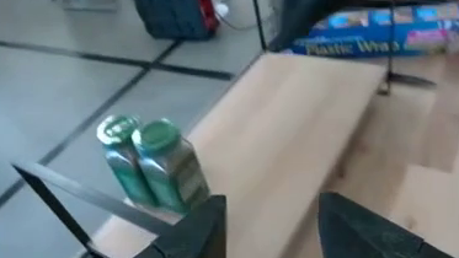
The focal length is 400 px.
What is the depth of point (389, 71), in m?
0.557
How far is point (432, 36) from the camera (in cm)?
60.0
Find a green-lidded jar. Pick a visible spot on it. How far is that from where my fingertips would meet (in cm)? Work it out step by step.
Where the fingertips would meet: at (269, 211), depth ≈ 11.0 cm
Green-lidded jar: at (169, 157), depth ≈ 36.3 cm
Ahead = object depth − fingertip depth = 36.3 − 11.0 = 25.3 cm
Right of the fingertips ≈ -6.8 cm
Down from the fingertips ≈ -0.5 cm
Distance = √(ahead² + right² + down²) = √(25.3² + (-6.8)² + (-0.5)²) = 26.2 cm
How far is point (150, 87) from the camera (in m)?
2.415
